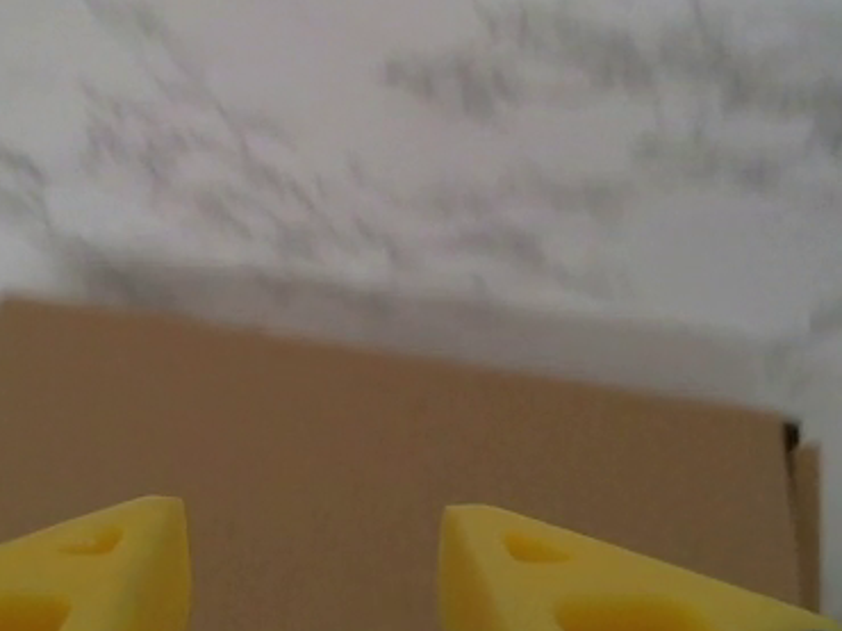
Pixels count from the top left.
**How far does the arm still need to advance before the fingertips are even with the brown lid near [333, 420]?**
16.4 cm

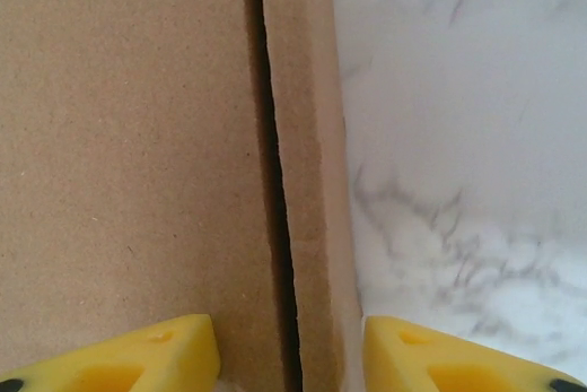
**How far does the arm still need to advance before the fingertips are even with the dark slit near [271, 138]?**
1.5 cm

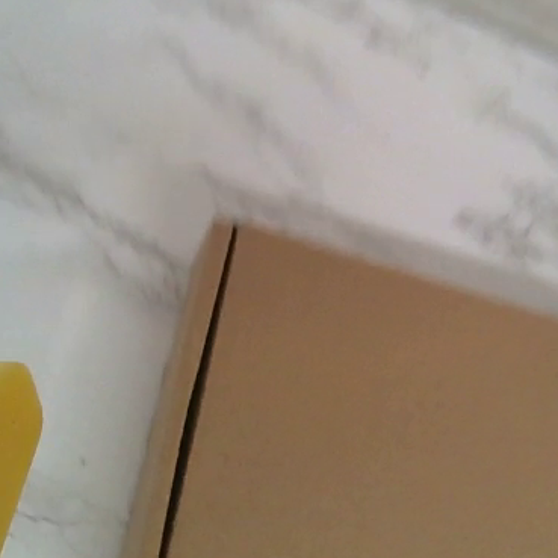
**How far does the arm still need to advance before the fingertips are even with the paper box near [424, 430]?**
9.7 cm

